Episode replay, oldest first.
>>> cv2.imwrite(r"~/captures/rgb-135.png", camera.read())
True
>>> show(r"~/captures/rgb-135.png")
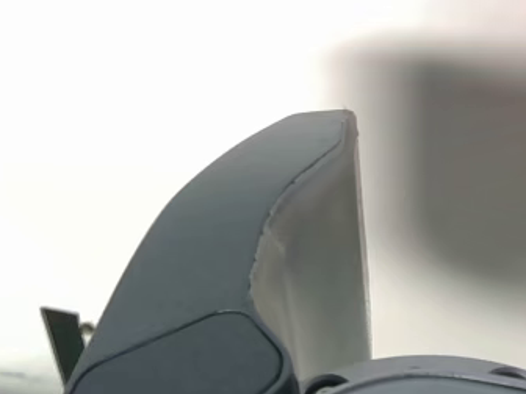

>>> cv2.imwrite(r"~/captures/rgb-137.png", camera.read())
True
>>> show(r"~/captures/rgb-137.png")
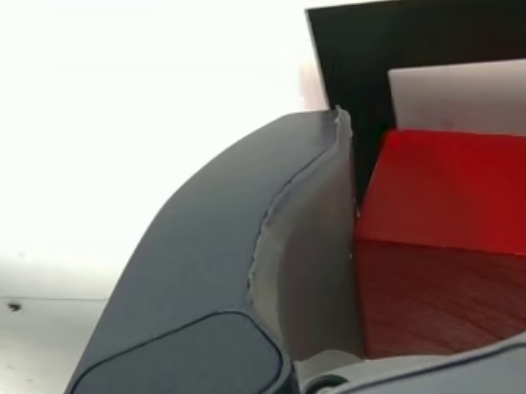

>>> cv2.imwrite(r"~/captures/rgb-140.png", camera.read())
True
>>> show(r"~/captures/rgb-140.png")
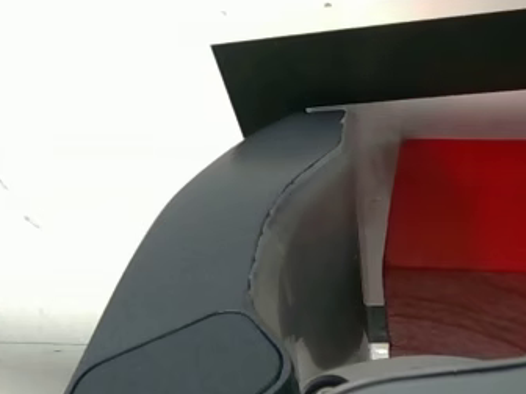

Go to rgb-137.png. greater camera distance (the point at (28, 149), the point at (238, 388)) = point at (28, 149)
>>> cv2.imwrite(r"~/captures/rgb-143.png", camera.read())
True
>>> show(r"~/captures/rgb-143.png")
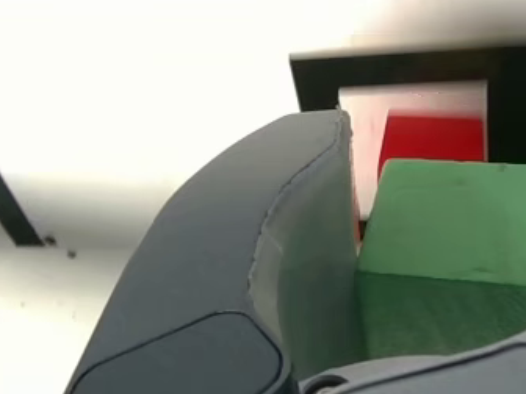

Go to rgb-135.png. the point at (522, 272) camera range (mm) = 222
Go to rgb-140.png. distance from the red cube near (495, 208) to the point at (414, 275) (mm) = 22
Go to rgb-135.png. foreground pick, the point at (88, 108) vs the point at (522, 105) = point at (522, 105)
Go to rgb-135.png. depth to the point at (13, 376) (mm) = 353
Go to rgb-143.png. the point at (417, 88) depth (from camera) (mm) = 243
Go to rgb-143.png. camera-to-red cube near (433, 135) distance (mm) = 239
